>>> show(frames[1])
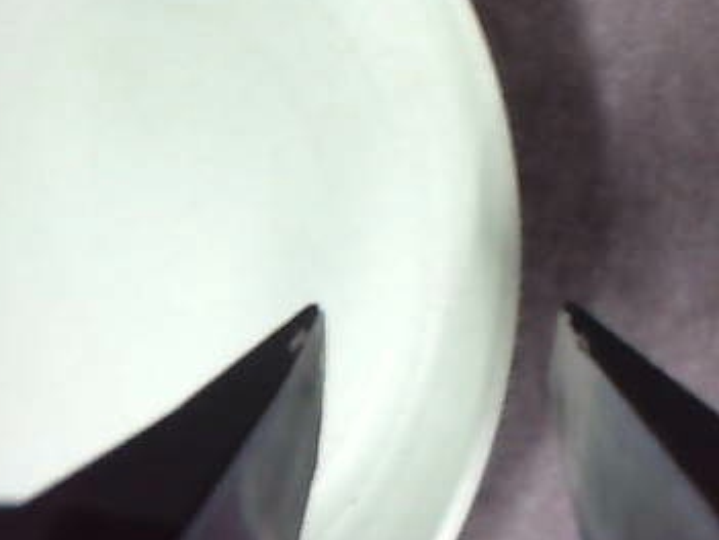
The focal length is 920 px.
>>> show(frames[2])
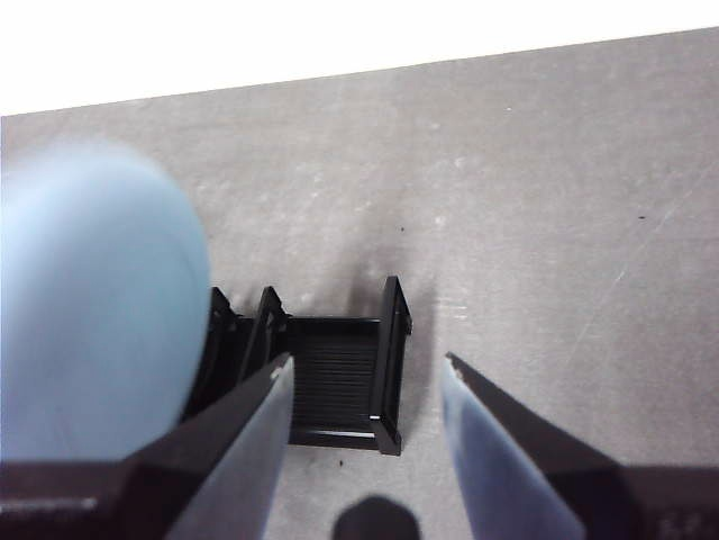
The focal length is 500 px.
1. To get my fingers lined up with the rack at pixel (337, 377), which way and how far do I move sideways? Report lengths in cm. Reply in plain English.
Measured left/right from the fingertips, the rack at pixel (337, 377) sits 2.7 cm to the left.
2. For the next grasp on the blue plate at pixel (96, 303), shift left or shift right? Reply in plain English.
Aligning the TCP with the blue plate at pixel (96, 303) requires a shift to the left.
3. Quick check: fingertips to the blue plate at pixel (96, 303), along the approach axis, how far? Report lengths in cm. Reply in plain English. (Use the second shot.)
Along the gripper's pointing direction, the blue plate at pixel (96, 303) lies ahead of the fingertips by 13.1 cm.
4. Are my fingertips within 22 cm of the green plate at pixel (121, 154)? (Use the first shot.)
yes
